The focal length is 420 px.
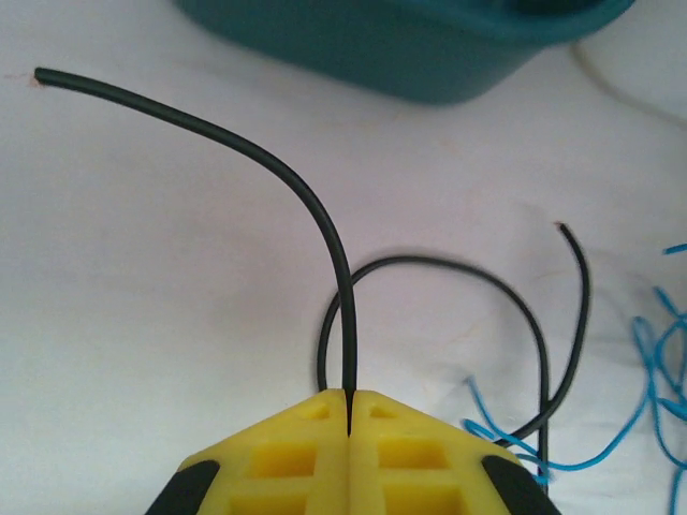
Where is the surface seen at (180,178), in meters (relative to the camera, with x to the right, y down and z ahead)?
(-0.057, -0.027, 0.146)

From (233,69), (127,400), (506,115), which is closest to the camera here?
(127,400)

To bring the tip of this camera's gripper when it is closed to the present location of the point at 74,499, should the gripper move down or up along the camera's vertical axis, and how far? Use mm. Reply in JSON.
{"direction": "down", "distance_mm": 39}

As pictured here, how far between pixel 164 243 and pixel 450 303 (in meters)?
0.105

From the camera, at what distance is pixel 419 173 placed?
0.541 feet

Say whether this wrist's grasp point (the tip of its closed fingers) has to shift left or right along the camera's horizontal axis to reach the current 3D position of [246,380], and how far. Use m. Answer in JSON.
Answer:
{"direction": "left", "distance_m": 0.035}

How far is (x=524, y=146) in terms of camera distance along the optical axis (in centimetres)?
17.6

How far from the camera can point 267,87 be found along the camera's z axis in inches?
6.19

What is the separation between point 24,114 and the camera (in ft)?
0.456

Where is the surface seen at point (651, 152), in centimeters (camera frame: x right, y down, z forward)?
(13.9, -4.7, 18.9)

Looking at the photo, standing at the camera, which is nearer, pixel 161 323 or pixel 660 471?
pixel 161 323

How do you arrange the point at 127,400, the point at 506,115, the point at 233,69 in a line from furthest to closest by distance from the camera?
the point at 506,115 → the point at 233,69 → the point at 127,400

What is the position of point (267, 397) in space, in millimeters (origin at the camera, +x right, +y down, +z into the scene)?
(-26, 48, 143)

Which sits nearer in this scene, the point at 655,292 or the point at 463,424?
the point at 463,424

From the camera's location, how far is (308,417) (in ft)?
0.259

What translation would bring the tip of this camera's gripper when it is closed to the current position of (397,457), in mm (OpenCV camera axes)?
(8, 0, -21)

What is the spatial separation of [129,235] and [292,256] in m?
0.055

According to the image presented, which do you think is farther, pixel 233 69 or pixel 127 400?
pixel 233 69

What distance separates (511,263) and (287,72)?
11.5cm

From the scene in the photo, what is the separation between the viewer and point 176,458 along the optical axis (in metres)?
0.135

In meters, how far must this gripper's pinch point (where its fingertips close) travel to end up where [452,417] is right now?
0.077

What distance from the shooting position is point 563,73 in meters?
0.185

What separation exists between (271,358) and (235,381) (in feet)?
0.045

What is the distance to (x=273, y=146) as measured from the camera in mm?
155

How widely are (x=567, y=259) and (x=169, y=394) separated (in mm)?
160

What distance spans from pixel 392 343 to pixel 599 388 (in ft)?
0.293

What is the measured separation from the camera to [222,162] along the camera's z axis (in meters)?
0.150
